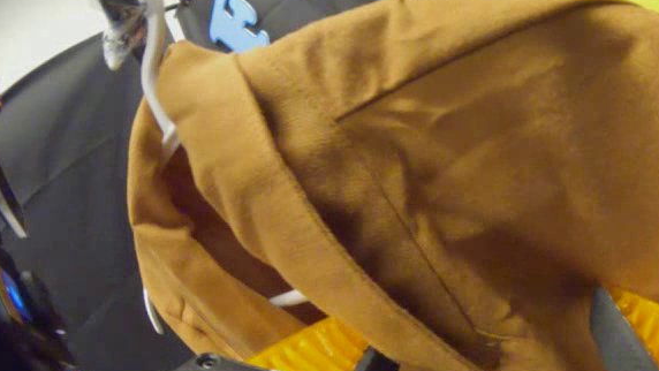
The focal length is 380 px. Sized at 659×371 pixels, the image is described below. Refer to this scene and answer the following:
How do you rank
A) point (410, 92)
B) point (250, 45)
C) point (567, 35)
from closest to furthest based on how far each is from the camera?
point (567, 35), point (410, 92), point (250, 45)

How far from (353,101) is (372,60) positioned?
0.013m

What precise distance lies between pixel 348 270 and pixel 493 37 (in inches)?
2.68

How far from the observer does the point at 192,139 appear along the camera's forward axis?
9.7cm

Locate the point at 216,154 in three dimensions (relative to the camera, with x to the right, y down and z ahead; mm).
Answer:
(-30, -8, 92)

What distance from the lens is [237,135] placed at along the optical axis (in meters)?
0.091

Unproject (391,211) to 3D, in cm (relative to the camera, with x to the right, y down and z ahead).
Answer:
(1.7, 0.8, 10.2)

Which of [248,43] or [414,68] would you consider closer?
[414,68]

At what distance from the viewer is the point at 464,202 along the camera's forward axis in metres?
0.101

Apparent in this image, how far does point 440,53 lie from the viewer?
0.076 meters

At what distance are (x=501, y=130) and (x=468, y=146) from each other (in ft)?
0.033

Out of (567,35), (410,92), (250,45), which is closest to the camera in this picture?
(567,35)

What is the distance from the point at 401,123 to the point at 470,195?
0.030 m

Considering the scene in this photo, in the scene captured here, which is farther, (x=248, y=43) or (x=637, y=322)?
(x=248, y=43)

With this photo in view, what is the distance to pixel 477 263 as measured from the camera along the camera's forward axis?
0.110m

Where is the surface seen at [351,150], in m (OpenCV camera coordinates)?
(0.006, -0.010, 0.097)

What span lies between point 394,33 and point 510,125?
0.039 metres

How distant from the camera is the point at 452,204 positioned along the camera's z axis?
10.3 centimetres

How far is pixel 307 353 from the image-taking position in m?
0.107

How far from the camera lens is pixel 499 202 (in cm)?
9.6

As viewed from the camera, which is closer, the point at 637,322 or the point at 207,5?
the point at 637,322

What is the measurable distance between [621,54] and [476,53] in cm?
3.5

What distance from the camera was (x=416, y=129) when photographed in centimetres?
9.3
